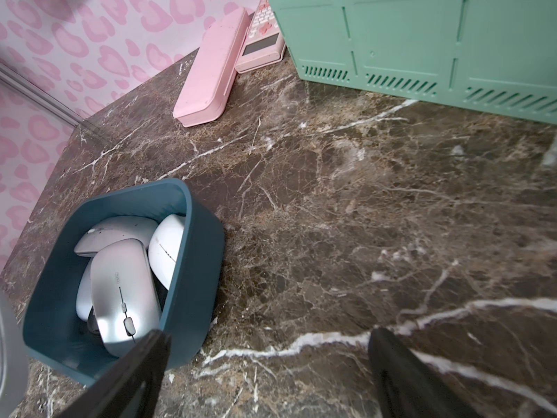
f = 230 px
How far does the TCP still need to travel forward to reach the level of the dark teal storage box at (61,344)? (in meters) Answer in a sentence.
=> Along the tool axis, the dark teal storage box at (61,344) sits beyond the tool tip by 0.109 m.
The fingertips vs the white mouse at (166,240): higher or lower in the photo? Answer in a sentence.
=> In the photo, the fingertips appear lower than the white mouse at (166,240).
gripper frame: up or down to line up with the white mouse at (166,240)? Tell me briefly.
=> Shift down.
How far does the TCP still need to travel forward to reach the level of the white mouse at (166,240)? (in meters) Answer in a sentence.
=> Along the tool axis, the white mouse at (166,240) sits beyond the tool tip by 0.140 m.
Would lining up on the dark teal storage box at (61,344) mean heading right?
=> no
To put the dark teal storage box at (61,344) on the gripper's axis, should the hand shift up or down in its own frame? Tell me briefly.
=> Move the gripper down.
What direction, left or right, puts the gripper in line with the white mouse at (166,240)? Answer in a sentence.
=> To center on the white mouse at (166,240), the arm must translate left.
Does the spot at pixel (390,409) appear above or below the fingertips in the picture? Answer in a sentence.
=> The spot at pixel (390,409) appears below the fingertips in the picture.
